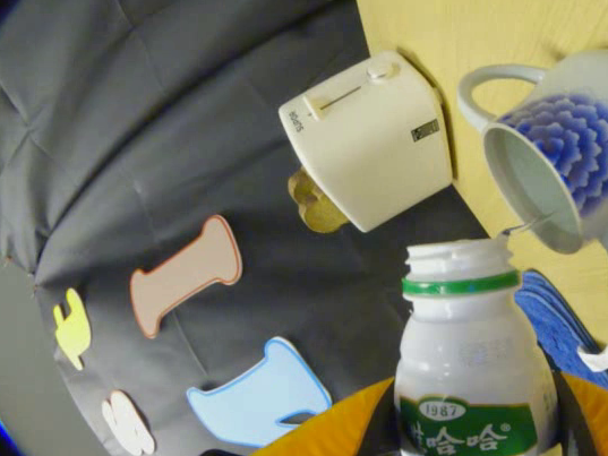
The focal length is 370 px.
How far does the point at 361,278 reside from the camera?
539 mm

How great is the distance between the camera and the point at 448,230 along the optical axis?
507 millimetres

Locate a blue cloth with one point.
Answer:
(555, 329)

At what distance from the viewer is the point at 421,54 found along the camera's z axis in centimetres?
30.4

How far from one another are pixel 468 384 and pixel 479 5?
0.225 metres

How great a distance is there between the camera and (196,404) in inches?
24.10

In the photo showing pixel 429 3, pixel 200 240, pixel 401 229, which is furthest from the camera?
pixel 200 240

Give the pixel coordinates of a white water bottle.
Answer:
[470,359]

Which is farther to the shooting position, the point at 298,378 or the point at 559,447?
the point at 298,378

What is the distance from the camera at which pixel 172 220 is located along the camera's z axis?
71.6 cm

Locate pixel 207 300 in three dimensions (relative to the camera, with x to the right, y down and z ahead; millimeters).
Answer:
(-185, 140, 636)

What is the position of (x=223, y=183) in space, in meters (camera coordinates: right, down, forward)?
(-0.145, -0.082, 0.620)

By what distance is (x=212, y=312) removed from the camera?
62.8cm

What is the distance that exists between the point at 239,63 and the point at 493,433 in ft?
2.042

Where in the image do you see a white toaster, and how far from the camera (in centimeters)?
[368,142], 32.8 centimeters

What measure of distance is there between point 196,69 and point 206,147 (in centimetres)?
15.7

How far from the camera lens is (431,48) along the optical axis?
0.895 ft

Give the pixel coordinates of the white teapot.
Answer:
(589, 148)

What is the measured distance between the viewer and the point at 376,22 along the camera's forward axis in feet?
1.321

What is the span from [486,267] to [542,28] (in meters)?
0.138

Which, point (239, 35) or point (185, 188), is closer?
point (239, 35)
